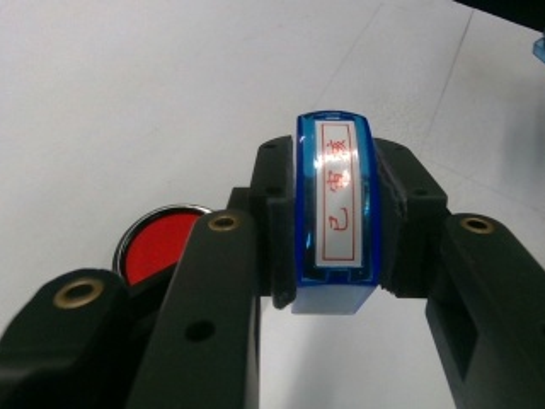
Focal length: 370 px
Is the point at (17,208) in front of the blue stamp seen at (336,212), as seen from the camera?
no

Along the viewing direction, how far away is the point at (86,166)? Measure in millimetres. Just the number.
249

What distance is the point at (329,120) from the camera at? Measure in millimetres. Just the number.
96

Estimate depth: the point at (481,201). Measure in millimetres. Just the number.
259

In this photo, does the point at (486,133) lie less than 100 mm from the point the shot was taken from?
no

